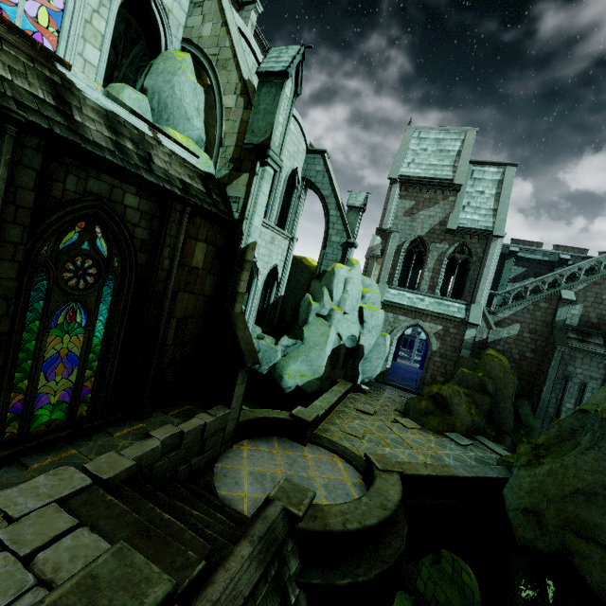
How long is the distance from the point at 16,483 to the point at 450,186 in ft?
87.6

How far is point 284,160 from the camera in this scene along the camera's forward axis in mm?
19328

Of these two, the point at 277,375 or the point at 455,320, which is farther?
the point at 455,320

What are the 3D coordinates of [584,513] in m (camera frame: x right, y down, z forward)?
(7.54, 5.64, 8.11)

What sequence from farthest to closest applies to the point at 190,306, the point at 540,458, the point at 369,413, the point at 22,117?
the point at 369,413, the point at 540,458, the point at 190,306, the point at 22,117

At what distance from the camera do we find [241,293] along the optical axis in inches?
393

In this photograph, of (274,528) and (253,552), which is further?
(274,528)

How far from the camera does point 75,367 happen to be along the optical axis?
8.09m

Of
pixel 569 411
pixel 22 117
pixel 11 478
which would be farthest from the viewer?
pixel 569 411

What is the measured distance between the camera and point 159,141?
25.8 feet

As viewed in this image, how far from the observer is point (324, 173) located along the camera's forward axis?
2109 centimetres

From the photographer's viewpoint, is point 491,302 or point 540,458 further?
point 491,302

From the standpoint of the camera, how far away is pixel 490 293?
22.4m

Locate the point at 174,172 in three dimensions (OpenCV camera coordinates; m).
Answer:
(-3.35, -3.40, 7.91)

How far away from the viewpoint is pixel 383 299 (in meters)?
23.5

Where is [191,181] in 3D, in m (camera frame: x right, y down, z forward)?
(-3.13, -3.42, 8.52)

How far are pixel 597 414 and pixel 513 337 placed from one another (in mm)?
14162

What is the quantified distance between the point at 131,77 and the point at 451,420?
102ft

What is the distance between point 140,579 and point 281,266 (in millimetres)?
19496

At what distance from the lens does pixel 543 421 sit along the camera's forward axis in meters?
19.7

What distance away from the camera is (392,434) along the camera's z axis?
14445mm

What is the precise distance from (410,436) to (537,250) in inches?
743

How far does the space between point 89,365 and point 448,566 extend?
669 inches
